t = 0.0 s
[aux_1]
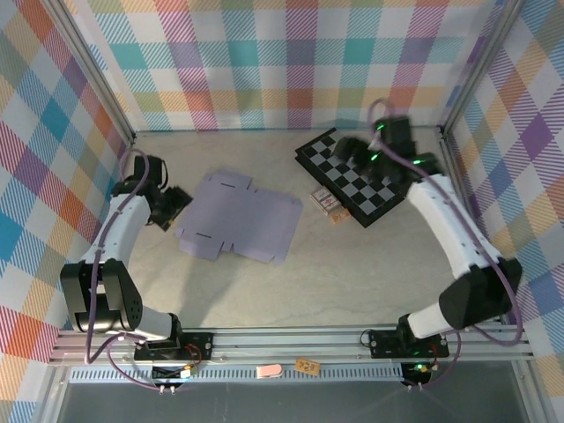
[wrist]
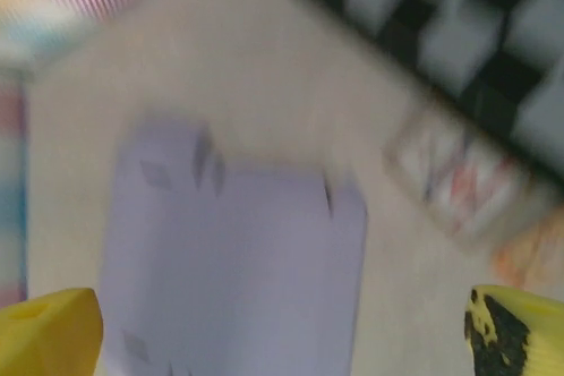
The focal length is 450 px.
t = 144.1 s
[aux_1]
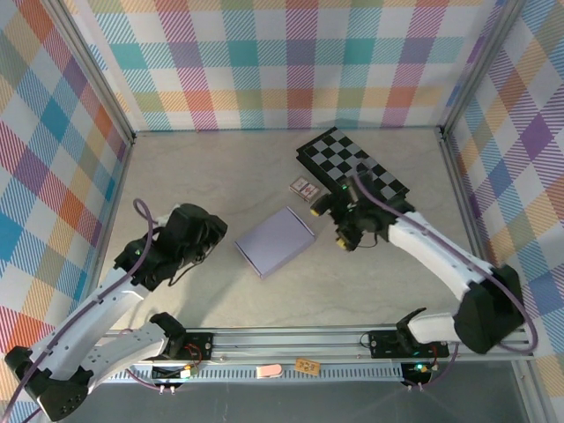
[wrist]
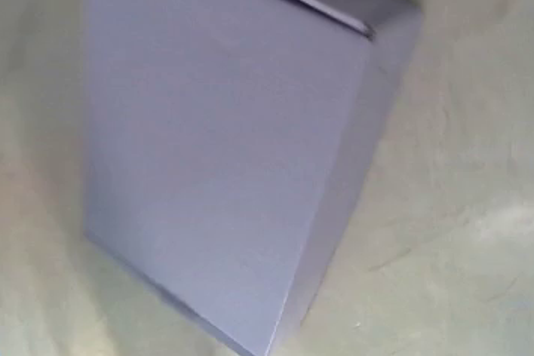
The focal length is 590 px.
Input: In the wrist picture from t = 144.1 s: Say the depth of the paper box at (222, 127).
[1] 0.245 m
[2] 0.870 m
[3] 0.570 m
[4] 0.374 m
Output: 1
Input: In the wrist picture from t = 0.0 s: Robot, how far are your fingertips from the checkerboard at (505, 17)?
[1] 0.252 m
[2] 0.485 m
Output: 1
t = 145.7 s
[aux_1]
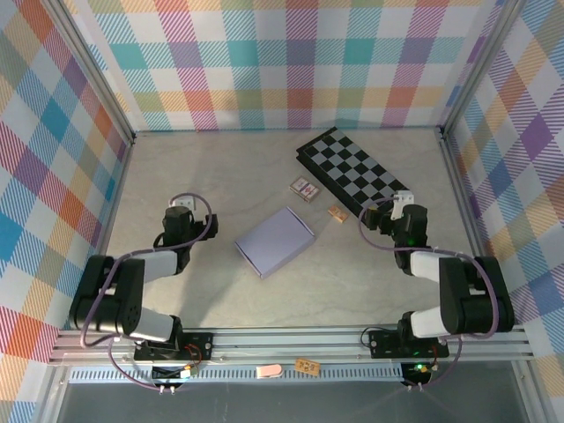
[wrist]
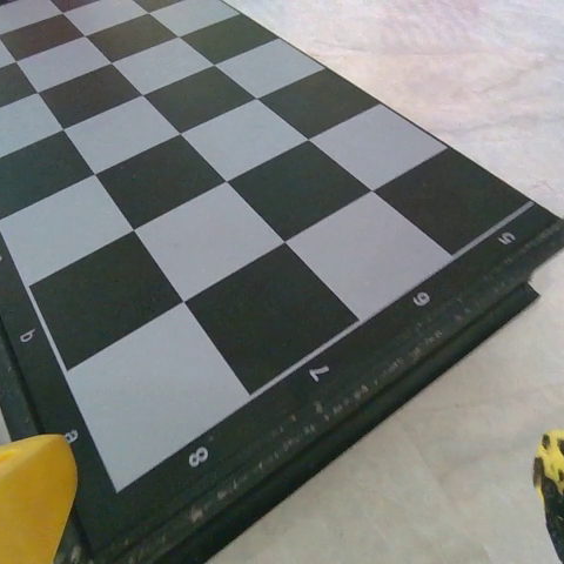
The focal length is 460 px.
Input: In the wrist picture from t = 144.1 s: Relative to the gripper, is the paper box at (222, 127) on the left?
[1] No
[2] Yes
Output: 2
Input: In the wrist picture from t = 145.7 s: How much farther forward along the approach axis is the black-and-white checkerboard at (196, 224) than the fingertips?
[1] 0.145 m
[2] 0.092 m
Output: 2
